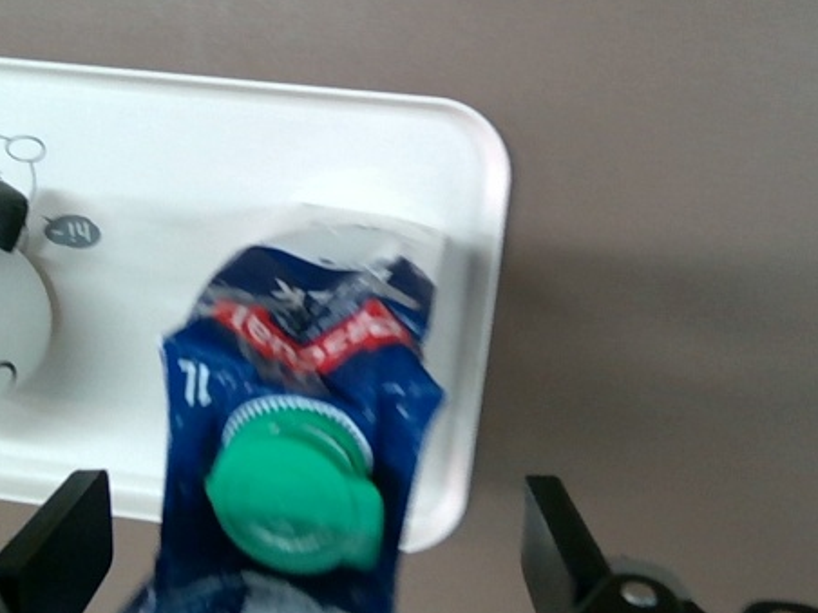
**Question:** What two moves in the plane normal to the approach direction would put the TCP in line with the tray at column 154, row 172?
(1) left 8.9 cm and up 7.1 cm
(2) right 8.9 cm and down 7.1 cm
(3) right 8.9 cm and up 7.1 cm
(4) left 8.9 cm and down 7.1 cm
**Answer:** 1

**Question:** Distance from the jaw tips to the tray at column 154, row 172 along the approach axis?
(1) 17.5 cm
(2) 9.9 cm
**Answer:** 1

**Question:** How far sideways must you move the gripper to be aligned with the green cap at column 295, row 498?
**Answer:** Left 0.4 cm

